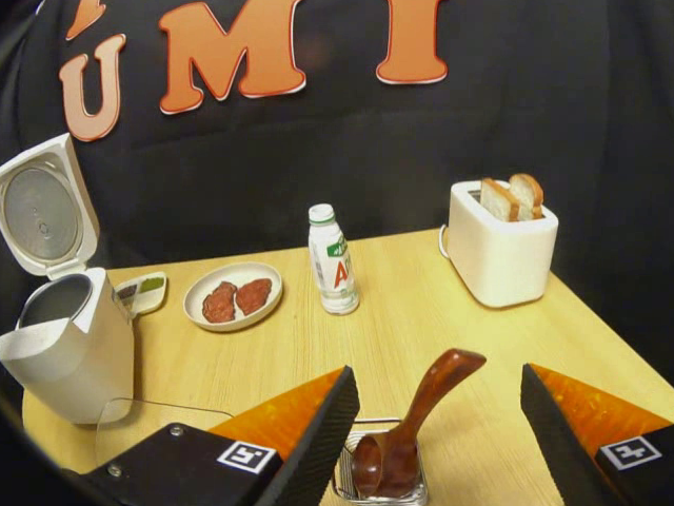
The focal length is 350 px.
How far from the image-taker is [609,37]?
1.635ft

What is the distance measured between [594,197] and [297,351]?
936mm

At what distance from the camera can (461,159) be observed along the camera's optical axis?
75.3 centimetres

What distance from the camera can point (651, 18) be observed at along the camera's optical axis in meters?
0.33

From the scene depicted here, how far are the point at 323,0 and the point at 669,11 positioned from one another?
0.82 metres

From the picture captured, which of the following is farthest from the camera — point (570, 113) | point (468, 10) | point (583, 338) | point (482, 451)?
point (570, 113)

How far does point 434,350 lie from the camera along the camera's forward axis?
436 millimetres

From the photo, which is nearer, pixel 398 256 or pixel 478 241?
pixel 478 241

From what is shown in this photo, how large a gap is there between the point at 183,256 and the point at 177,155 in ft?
1.04

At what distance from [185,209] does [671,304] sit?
126.9cm

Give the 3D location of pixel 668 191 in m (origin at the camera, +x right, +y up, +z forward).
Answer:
(0.743, 0.147, 0.477)

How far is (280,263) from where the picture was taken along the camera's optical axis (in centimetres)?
75.5

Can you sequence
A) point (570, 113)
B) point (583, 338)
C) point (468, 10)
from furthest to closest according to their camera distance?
point (570, 113) > point (468, 10) > point (583, 338)

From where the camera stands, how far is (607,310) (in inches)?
29.27

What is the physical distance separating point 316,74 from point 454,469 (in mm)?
801

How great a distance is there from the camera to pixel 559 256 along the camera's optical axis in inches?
33.90

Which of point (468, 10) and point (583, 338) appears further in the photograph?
point (468, 10)

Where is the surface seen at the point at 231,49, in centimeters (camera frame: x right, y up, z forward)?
(-27.8, 48.6, 59.9)

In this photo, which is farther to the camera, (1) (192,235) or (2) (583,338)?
(1) (192,235)

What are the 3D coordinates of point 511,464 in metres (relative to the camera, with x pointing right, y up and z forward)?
(0.153, -0.257, 0.250)

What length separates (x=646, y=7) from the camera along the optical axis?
12.76 inches

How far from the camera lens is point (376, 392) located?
1.294ft

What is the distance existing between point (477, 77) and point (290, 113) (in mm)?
443
